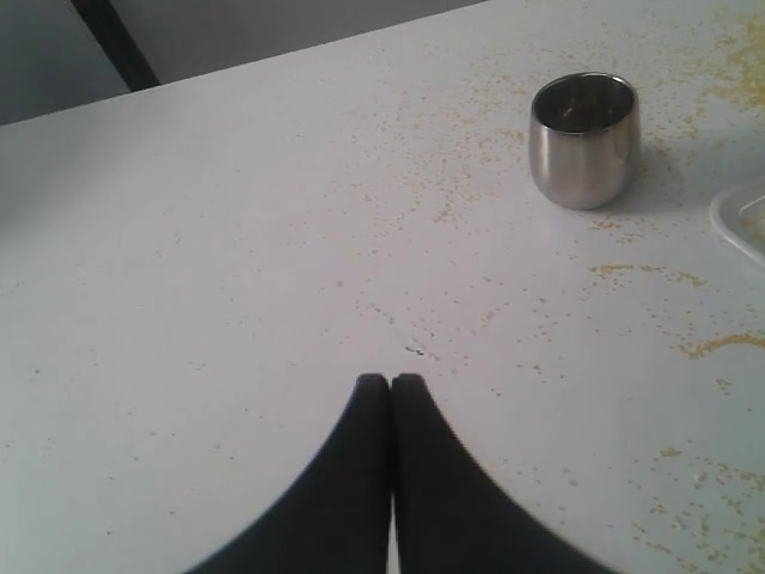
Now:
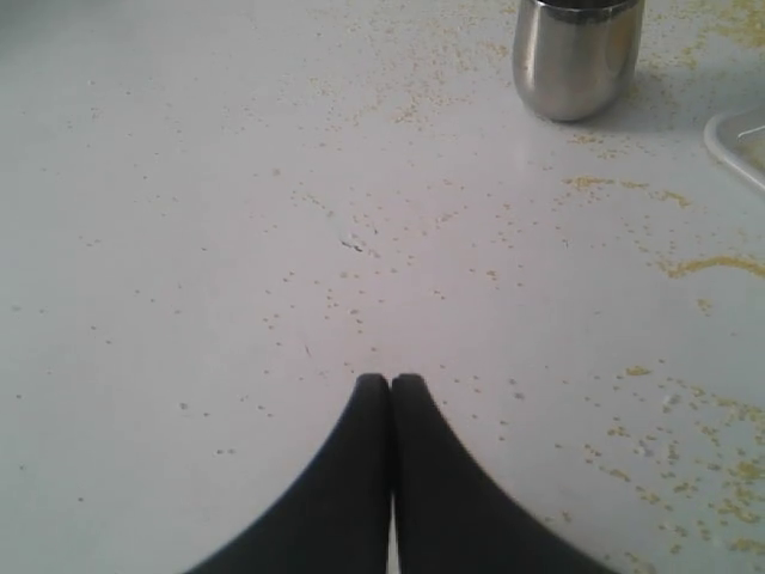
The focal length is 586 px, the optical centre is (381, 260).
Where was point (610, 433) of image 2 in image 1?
[652, 511]
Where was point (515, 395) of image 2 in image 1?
[570, 482]
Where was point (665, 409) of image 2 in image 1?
[695, 486]
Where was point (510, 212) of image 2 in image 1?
[546, 305]
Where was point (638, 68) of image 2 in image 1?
[645, 144]
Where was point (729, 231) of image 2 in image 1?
[739, 308]
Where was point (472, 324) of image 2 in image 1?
[526, 419]
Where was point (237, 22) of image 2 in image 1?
[281, 131]
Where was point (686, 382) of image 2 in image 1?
[712, 458]
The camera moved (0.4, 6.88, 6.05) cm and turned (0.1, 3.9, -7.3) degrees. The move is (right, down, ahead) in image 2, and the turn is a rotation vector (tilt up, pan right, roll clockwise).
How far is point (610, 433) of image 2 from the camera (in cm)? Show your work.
Match in image 1: (652, 511)
Lens distortion: small
Corrected for the turn = (652, 511) rotated by (-0.1, -3.9, 7.3) degrees = (572, 535)
Shift in y = 535 − 433 = 102 px
Pixels from centre = 535 − 260 = 275 px
Depth = (focal length × move down − pixels from centre × move ahead) ÷ shift = (586 × 6.88 − 275 × 6.05) ÷ 102 = (4031.68 − 1663.75) ÷ 102 = 2367.93 ÷ 102 = 23.2 cm
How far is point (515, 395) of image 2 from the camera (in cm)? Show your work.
Match in image 1: (570, 482)
Lens distortion: small
Corrected for the turn = (570, 482) rotated by (-0.1, -3.9, 7.3) degrees = (498, 499)
Shift in y = 499 − 395 = 104 px
Pixels from centre = 499 − 260 = 239 px
Depth = (focal length × move down − pixels from centre × move ahead) ÷ shift = (586 × 6.88 − 239 × 6.05) ÷ 104 = (4031.68 − 1445.95) ÷ 104 = 2585.73 ÷ 104 = 24.9 cm
